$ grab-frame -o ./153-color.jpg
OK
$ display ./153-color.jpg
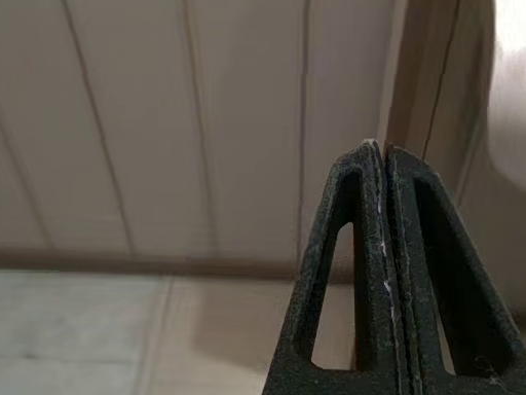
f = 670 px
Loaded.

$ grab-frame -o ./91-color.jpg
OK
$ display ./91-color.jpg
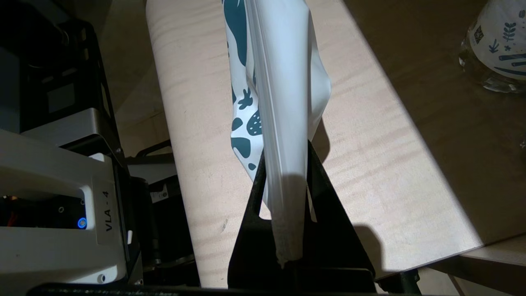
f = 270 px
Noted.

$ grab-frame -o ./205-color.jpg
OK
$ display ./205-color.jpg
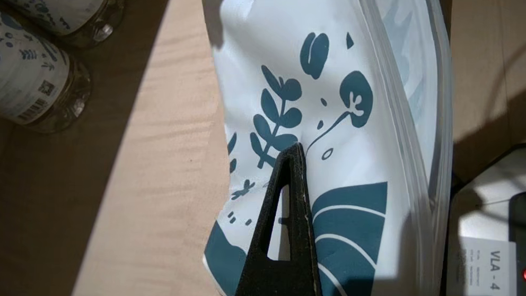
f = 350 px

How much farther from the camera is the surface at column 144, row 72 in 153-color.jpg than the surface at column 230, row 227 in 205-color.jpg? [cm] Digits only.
71.4

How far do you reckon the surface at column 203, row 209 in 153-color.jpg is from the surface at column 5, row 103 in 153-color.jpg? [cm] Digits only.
31.7

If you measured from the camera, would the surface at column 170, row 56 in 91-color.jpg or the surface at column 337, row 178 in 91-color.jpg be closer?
surface at column 337, row 178 in 91-color.jpg

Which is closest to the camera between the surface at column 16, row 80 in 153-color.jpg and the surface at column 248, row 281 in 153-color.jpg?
surface at column 16, row 80 in 153-color.jpg

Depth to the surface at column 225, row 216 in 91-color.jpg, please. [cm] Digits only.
22.1

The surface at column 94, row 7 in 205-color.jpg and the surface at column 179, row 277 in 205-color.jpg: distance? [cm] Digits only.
23.9

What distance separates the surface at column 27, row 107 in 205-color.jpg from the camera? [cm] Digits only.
26.8

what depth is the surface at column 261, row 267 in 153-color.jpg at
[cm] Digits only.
116.3

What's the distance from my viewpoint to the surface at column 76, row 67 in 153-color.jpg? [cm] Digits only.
84.6

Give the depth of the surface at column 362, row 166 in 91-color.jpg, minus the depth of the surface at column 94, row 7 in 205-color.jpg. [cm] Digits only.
-9.2

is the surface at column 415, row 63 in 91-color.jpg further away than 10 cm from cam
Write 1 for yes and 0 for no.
1

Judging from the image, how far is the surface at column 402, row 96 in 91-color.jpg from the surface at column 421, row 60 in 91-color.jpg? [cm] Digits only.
3.9

